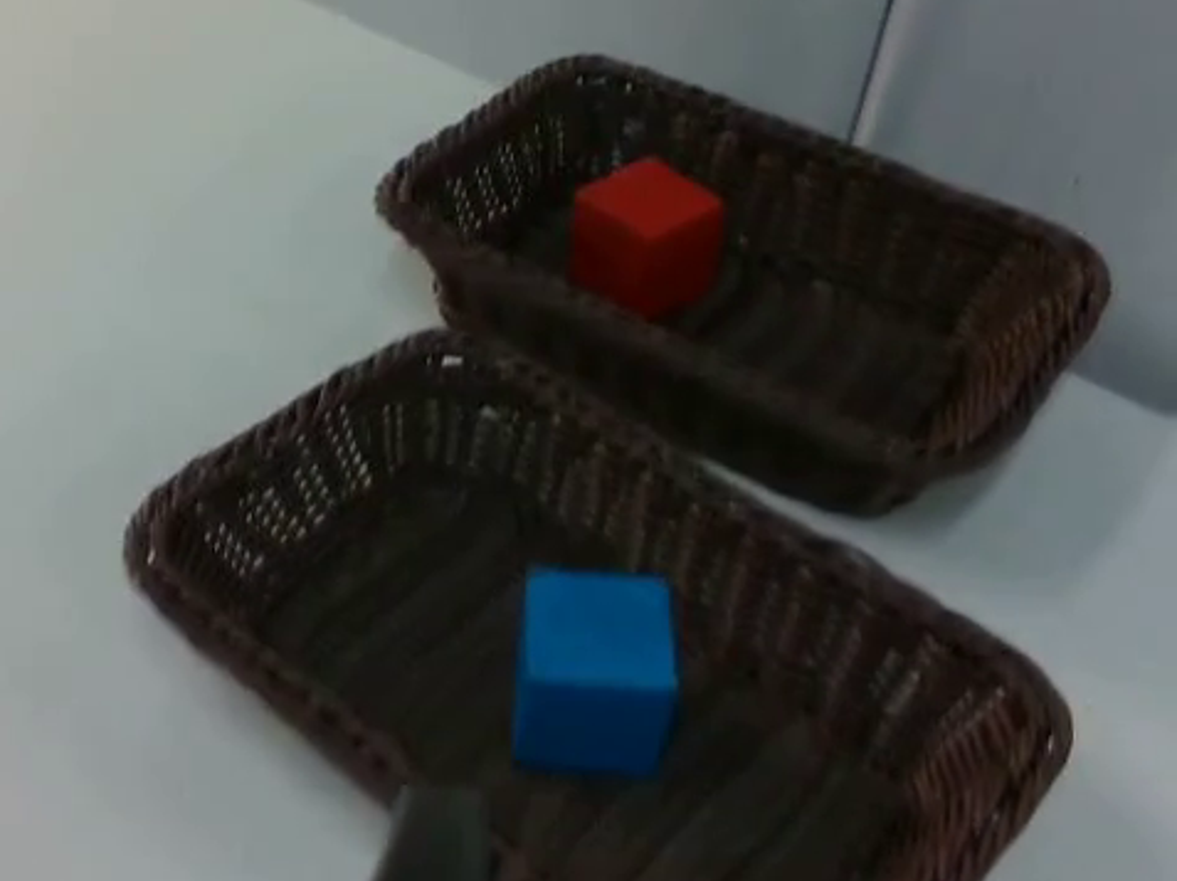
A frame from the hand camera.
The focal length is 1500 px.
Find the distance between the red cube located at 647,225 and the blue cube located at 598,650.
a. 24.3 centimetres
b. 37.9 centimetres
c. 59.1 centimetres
a

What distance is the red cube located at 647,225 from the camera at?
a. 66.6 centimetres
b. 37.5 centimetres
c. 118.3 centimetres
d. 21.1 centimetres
a

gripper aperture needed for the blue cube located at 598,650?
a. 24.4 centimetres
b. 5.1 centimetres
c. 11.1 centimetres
b

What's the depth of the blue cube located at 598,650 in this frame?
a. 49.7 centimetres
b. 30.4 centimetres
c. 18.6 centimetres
a

